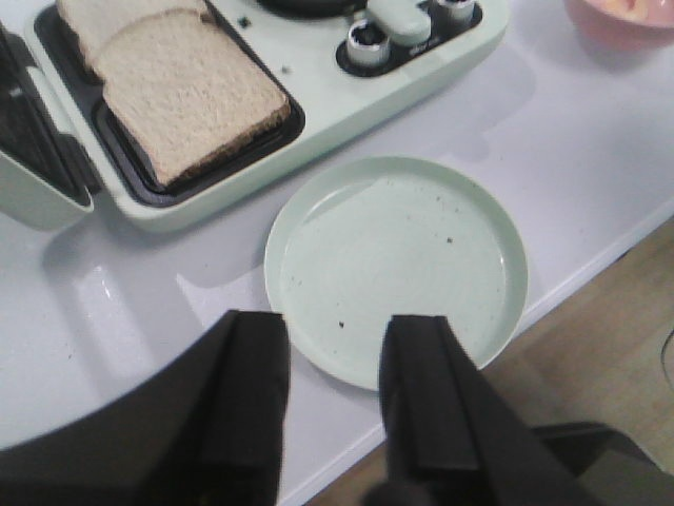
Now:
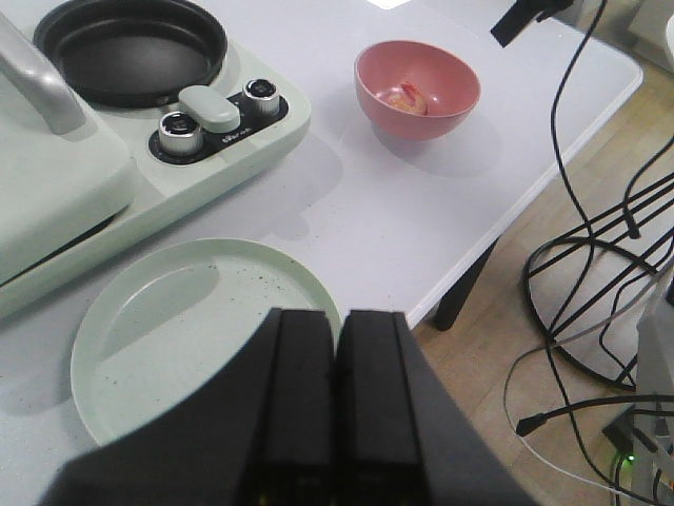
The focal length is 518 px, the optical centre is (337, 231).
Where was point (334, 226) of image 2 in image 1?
[520, 148]
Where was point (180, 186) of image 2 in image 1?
[364, 100]
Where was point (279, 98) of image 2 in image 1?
[473, 5]
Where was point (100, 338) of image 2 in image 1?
[288, 242]
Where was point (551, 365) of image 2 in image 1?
out of view
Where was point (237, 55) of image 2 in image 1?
out of view
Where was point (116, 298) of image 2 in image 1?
[302, 207]
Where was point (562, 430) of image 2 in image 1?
out of view
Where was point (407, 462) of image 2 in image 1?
on the gripper
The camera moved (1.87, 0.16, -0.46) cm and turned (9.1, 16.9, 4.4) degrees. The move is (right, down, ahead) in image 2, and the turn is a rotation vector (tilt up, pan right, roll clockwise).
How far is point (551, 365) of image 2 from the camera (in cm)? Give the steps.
Match in image 1: out of view, so can't triangulate
Depth by eye ≈ 147.5 cm
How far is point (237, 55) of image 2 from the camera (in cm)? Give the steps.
Match in image 1: out of view, so can't triangulate
Depth by eye ≈ 52.2 cm
